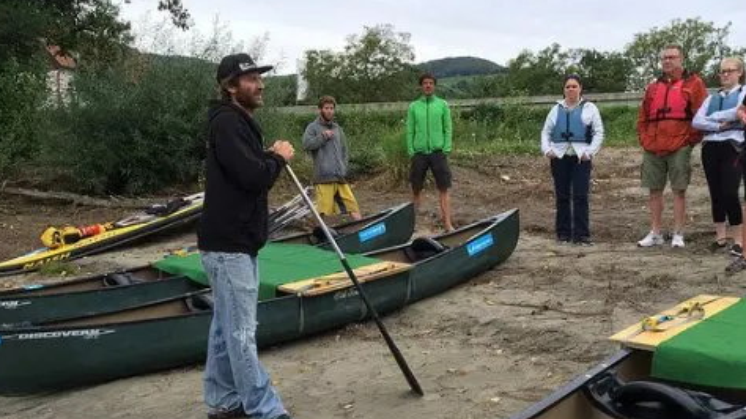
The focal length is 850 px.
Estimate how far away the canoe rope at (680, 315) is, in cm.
456.2
